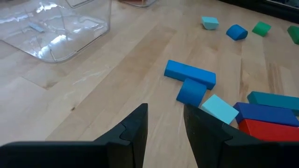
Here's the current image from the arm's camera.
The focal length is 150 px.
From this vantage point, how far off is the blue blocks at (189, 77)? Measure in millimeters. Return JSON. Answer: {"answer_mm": 219}
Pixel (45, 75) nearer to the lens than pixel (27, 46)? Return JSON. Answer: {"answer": true}
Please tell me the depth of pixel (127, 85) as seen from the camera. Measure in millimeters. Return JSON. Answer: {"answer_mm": 211}
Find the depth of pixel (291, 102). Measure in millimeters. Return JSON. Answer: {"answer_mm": 210}
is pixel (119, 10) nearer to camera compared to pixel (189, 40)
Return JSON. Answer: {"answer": false}
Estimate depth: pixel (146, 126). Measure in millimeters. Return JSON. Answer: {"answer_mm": 98}
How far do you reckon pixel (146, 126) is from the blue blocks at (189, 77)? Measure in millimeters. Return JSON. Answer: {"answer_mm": 140}
